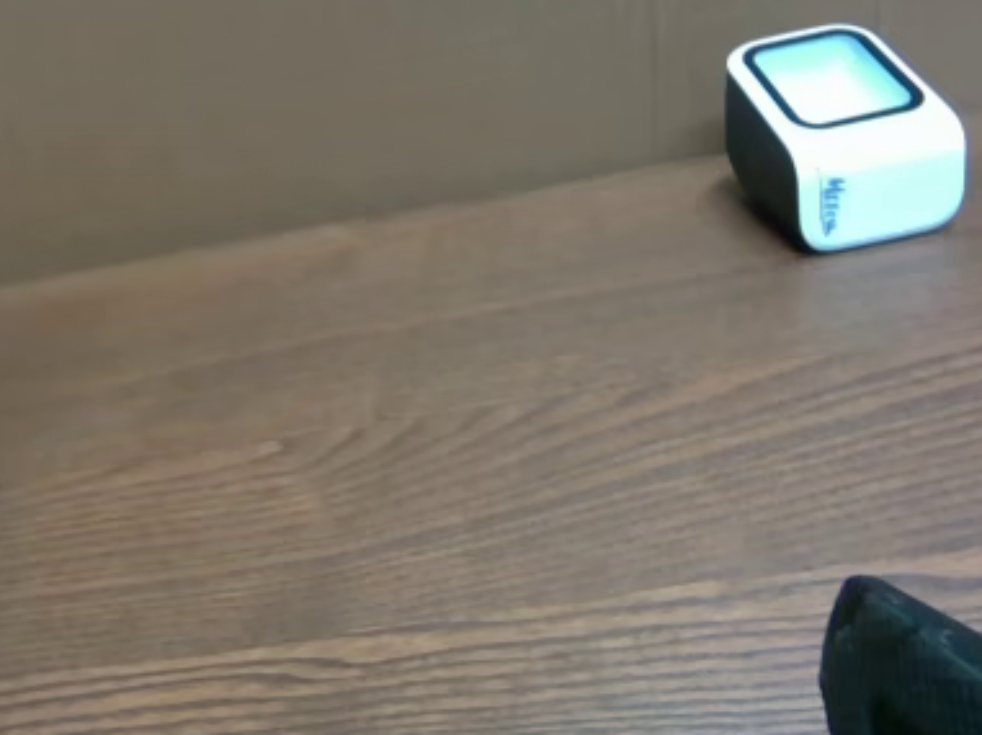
Question: For alignment with the white barcode scanner @ (844, 130), would you move the gripper left or right?
Options: left | right
Answer: right

Question: If the end effector travels 20cm straight along where it's pointed, does it stop short of the white barcode scanner @ (844, 130)?
Options: Yes | No
Answer: Yes

